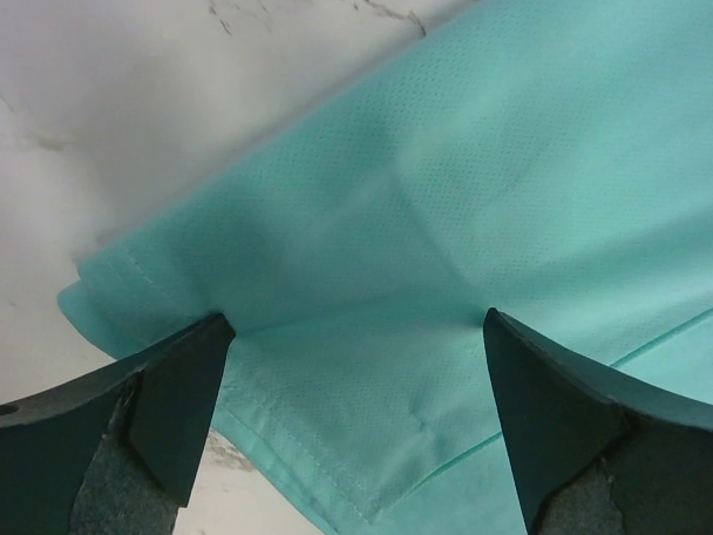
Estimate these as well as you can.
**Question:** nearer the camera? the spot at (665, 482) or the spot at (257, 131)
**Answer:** spot at (665, 482)

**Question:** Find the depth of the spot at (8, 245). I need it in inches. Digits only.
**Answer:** 5.4

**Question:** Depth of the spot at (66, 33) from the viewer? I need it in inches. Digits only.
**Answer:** 4.6

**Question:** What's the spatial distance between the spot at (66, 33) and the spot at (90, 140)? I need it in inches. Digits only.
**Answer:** 1.1

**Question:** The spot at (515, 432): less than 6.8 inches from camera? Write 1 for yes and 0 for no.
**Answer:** 1

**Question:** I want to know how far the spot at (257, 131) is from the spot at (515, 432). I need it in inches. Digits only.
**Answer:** 4.3

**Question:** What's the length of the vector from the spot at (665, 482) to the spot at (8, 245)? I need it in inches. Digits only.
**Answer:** 6.6

